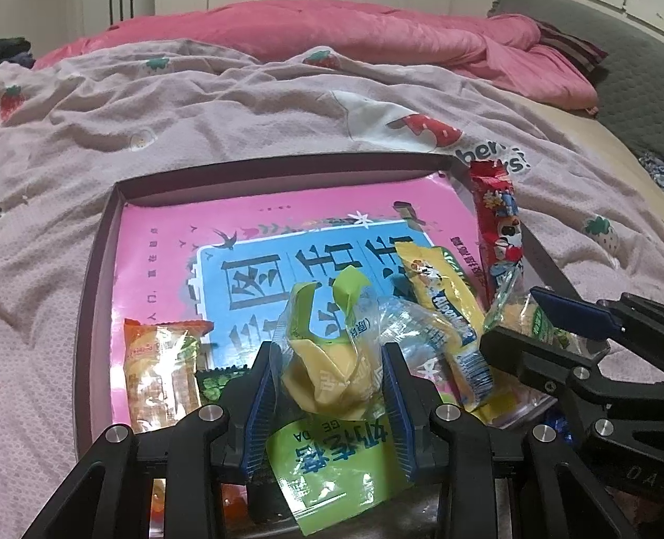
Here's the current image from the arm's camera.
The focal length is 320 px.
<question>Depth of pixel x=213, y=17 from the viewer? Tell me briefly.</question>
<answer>The depth of pixel x=213, y=17 is 488 millimeters.</answer>
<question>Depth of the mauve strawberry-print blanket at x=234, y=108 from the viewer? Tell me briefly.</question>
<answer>The depth of the mauve strawberry-print blanket at x=234, y=108 is 324 millimeters.</answer>
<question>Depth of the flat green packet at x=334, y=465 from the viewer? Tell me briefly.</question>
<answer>The depth of the flat green packet at x=334, y=465 is 106 millimeters.</answer>
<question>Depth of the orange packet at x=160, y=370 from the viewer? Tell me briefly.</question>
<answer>The depth of the orange packet at x=160, y=370 is 121 millimeters.</answer>
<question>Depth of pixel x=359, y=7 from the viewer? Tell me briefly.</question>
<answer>The depth of pixel x=359, y=7 is 1034 millimeters.</answer>
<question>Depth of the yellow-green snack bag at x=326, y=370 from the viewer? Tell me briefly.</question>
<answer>The depth of the yellow-green snack bag at x=326, y=370 is 97 millimeters.</answer>
